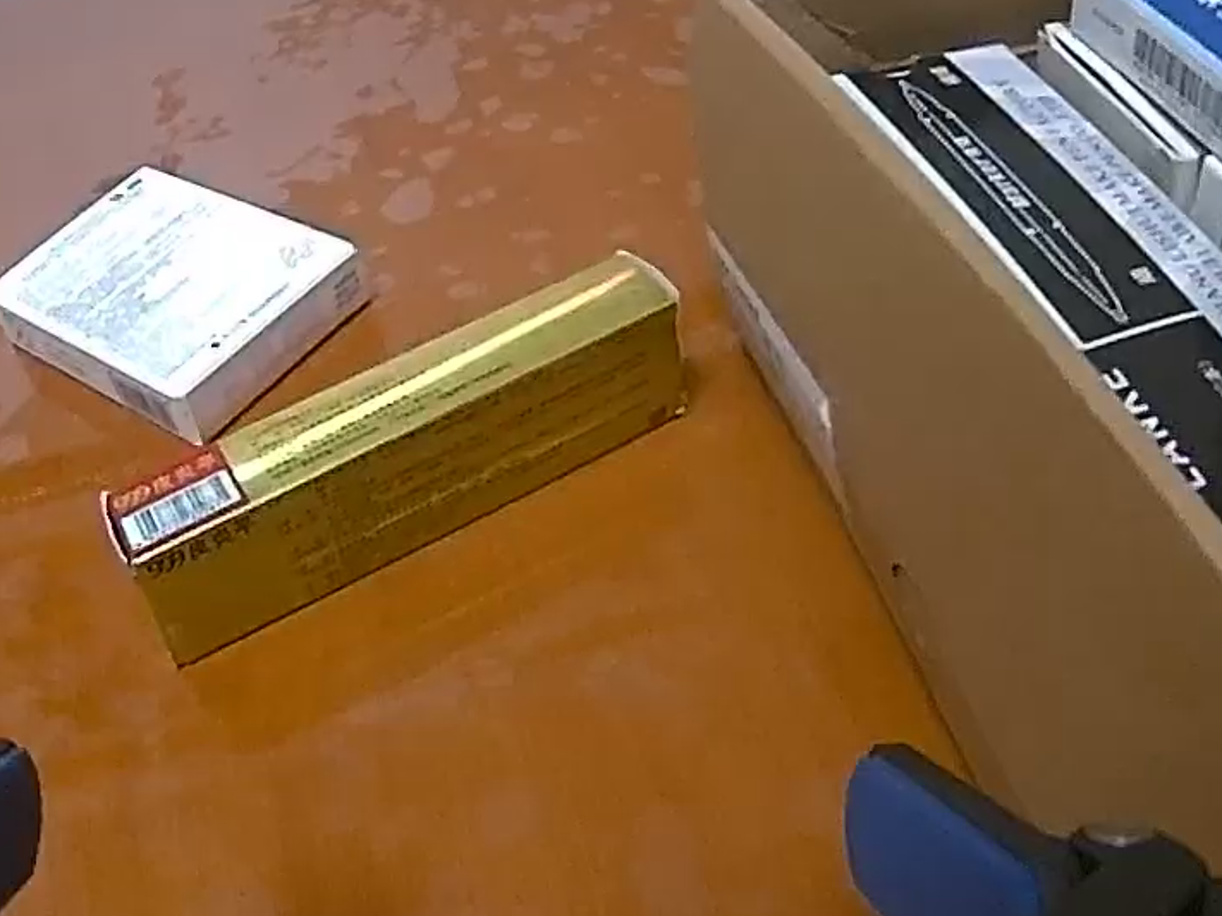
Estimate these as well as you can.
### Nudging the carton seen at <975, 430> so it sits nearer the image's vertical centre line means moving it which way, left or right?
left

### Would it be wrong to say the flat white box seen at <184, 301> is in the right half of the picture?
yes

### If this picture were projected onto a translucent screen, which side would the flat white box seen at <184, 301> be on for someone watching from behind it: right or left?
right

